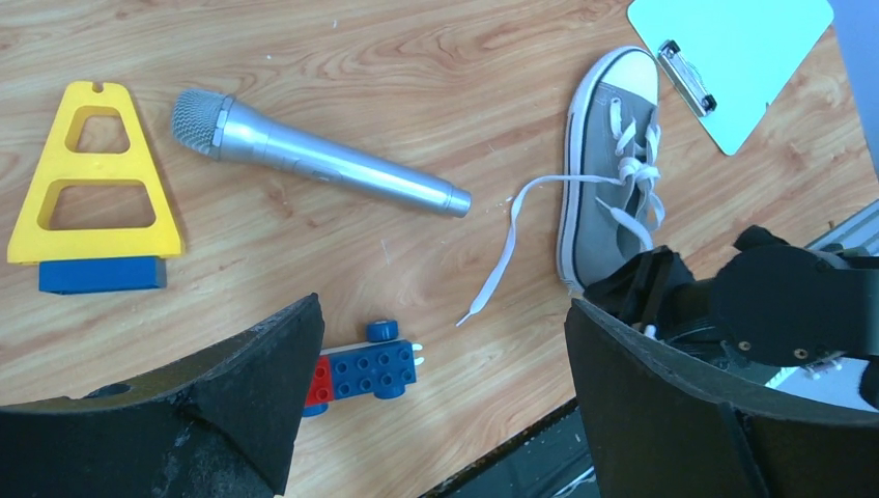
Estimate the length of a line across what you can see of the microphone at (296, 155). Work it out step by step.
True size ≈ 22.8 cm
Edges: (173, 109), (459, 216)
Apparent size = √((459 - 173)² + (216 - 109)²) = 305 px
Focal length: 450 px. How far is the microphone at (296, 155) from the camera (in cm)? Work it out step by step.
Depth = focal length × true size / apparent size = 450 × 22.8 / 305 = 33.6 cm
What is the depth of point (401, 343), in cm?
35.1
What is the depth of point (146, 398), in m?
0.066
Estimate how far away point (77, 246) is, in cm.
29.1
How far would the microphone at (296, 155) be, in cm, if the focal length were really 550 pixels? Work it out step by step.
Depth = focal length × true size / apparent size = 550 × 22.8 / 305 = 41.1 cm
